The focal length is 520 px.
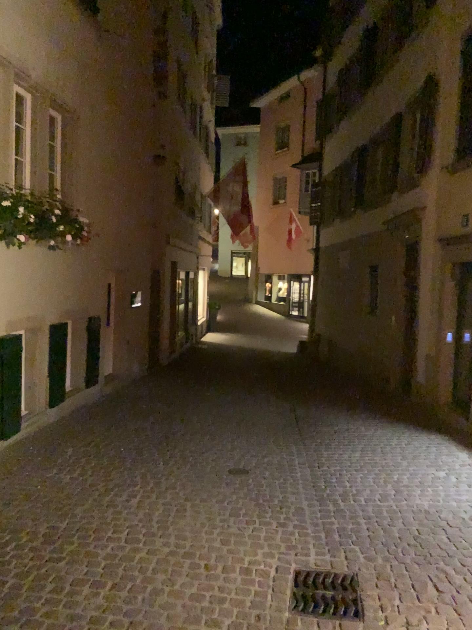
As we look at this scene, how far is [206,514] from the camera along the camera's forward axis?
3877 millimetres

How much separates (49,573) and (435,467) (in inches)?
141

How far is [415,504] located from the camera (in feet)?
13.6

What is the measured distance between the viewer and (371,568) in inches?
127

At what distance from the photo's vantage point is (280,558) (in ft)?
10.9

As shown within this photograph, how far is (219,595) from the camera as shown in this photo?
9.49ft

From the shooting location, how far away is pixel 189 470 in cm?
478

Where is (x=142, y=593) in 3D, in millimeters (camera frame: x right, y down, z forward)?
(-505, 1556, 2855)

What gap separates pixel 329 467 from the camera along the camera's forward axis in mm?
4961

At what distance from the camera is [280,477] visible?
15.4 feet

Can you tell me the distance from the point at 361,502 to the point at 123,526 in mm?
1880

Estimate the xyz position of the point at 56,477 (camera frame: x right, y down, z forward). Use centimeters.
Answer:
(-153, 145, 448)

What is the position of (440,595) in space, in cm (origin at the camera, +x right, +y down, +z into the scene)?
(117, 163, 297)

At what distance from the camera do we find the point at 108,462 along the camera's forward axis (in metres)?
4.90
